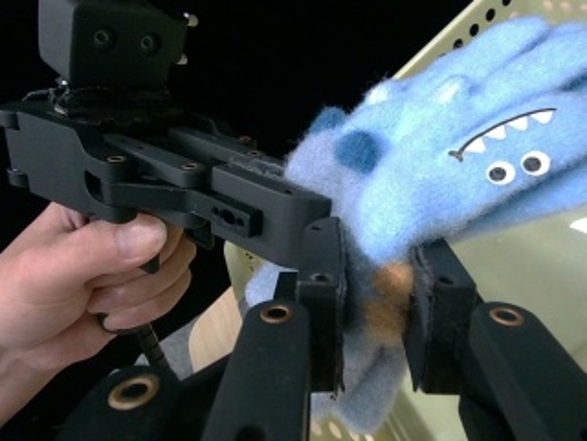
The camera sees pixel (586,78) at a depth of 8.3 centimetres.
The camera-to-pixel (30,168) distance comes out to 15.3 centimetres.
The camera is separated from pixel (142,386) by 5.8 centimetres.
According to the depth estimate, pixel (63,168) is 14.2 centimetres from the camera.
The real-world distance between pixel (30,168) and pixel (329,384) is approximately 14.0 centimetres.
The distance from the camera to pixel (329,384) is 7.2 centimetres.
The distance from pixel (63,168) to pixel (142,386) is 10.9 centimetres.
